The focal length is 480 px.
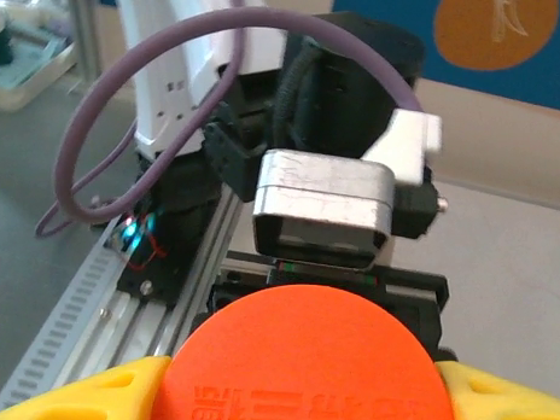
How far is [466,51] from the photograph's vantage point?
0.681 metres

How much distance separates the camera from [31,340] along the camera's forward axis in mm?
476

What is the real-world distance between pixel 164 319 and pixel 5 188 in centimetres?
28.5

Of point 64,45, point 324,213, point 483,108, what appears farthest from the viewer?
point 64,45

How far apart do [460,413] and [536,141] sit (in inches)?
31.66

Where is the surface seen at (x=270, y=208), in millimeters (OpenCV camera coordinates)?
(-2, 0, 137)

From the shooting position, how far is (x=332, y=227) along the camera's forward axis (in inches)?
5.38

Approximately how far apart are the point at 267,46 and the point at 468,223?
0.495m

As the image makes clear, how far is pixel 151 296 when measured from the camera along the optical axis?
522 mm

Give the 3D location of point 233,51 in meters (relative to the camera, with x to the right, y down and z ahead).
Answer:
(-0.028, -0.097, 0.293)

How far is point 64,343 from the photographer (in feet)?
1.570

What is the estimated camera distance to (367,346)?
78 mm

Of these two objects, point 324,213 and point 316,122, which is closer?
point 324,213

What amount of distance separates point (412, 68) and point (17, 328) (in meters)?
0.462

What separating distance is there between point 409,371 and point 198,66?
0.270 m

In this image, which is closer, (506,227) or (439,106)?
(506,227)

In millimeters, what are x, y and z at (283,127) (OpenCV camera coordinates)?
(2, -41, 235)

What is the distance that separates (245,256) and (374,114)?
8.9cm

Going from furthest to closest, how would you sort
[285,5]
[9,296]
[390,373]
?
[285,5] → [9,296] → [390,373]

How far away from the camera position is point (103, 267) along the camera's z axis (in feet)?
1.805

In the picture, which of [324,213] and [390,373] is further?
[324,213]

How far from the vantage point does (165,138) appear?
462 millimetres

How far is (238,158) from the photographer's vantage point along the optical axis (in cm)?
29.1
